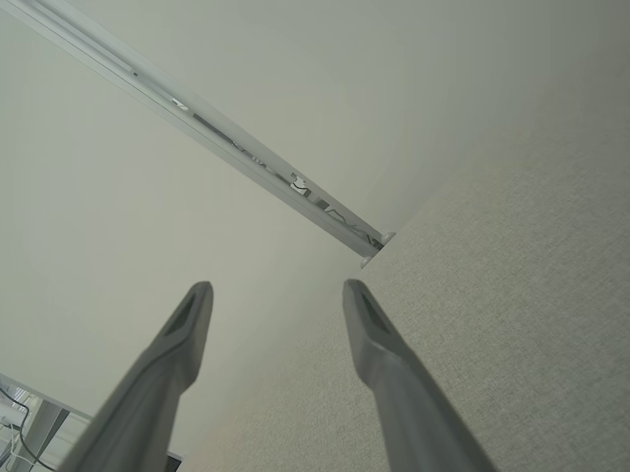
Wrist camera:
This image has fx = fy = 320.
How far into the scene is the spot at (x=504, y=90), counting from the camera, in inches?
27.0in
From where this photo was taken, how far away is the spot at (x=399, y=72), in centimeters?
66.2cm
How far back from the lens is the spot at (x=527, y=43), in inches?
25.8in
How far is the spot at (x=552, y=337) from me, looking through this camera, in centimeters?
21.7cm
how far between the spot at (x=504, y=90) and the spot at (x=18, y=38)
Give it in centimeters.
95.1cm
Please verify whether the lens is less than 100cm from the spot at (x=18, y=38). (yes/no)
yes
